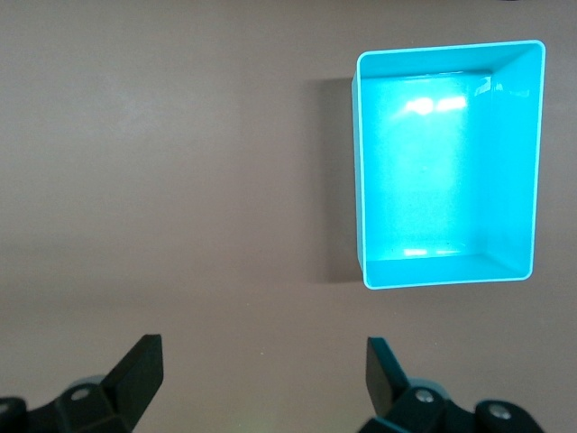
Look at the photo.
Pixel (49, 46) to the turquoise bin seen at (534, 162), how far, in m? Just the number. 0.742
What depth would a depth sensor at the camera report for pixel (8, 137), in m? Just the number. 0.565
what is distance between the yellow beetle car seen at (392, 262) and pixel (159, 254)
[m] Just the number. no yellow beetle car visible
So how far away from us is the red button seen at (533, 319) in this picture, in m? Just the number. not in view
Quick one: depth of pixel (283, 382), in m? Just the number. 0.641
